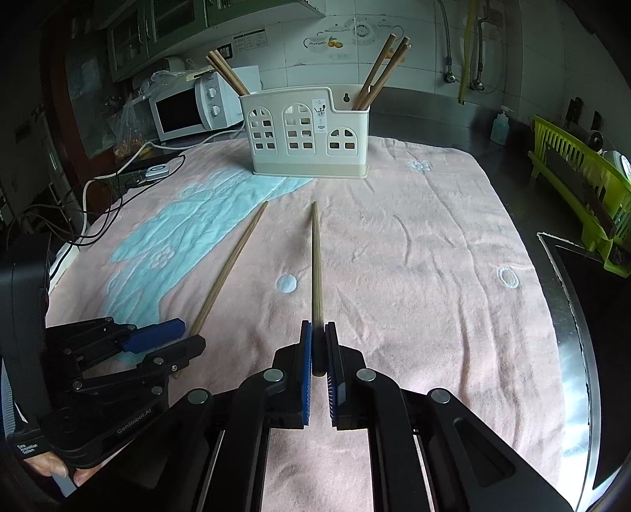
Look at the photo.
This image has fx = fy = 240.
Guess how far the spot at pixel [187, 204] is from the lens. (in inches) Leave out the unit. 13.5
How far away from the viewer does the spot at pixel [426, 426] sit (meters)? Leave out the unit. 0.059
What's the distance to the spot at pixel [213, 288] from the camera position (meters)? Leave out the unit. 0.216
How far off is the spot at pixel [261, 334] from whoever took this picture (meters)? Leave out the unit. 0.184
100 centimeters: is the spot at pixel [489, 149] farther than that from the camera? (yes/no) No.
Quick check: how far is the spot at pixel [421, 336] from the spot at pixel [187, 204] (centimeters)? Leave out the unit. 36.8
